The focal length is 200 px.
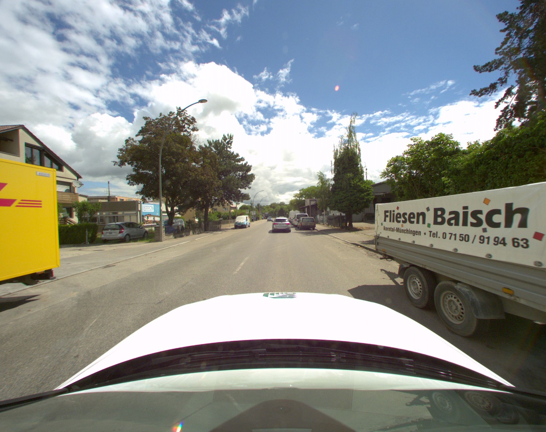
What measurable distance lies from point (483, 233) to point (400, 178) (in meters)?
12.0

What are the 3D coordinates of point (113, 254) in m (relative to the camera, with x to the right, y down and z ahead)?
(-7.90, 1.90, 9.89)

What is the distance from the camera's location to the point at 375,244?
15.5 ft

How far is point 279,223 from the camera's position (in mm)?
18513

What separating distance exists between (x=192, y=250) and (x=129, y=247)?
16.6ft

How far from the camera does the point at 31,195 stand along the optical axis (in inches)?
161

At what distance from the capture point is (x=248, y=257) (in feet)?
25.3

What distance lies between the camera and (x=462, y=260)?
7.97 ft

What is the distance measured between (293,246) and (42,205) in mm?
8527

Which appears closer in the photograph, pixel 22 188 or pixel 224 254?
pixel 22 188

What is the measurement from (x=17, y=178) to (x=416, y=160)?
14753 mm

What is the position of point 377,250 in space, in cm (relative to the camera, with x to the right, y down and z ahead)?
(231, 79, 466)

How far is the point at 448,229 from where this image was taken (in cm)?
266

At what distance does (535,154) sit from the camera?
460 cm

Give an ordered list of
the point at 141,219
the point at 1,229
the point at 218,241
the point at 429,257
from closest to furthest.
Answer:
the point at 429,257
the point at 1,229
the point at 218,241
the point at 141,219

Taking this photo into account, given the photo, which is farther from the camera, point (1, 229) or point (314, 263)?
point (314, 263)

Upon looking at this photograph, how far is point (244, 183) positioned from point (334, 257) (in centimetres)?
2125

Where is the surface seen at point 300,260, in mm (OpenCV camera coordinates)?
(831, 1545, 7026)

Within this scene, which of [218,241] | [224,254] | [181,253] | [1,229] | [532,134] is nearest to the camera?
[1,229]

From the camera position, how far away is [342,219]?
820 inches

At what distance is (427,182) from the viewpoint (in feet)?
32.3

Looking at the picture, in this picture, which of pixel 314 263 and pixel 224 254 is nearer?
pixel 314 263

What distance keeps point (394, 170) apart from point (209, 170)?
48.3 feet
